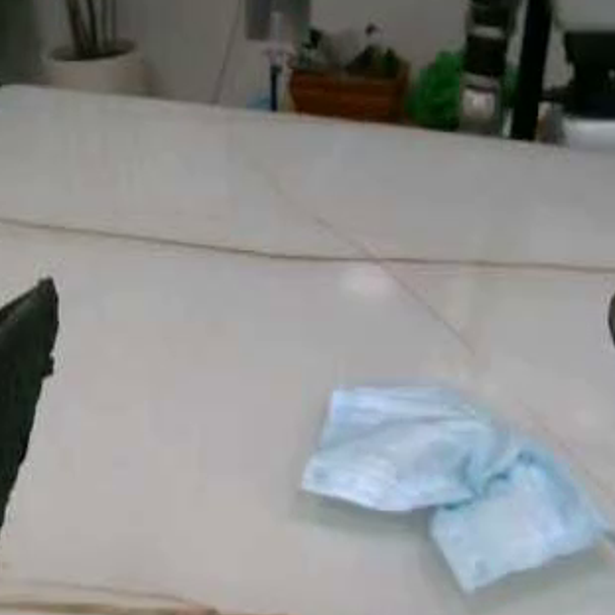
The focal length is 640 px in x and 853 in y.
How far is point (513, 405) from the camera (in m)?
0.384
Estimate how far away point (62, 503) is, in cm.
33.8
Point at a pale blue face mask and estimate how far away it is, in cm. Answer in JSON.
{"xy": [399, 448], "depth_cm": 32.7}
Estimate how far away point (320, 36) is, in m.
2.077
